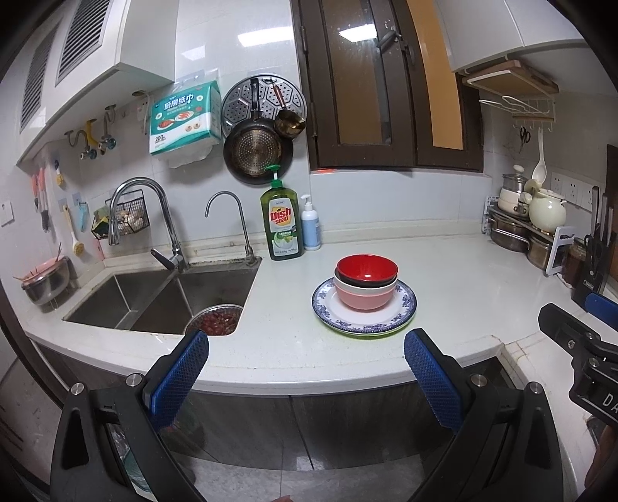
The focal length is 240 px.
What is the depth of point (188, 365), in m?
0.085
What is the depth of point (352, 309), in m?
0.459
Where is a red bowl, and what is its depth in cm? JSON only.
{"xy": [363, 270], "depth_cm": 49.3}
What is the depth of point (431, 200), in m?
0.767
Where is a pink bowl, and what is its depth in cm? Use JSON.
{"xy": [359, 302], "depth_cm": 42.6}
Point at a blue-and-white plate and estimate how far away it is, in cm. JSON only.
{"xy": [381, 321], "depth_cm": 41.8}
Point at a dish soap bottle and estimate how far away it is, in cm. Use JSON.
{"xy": [280, 202], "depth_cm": 66.1}
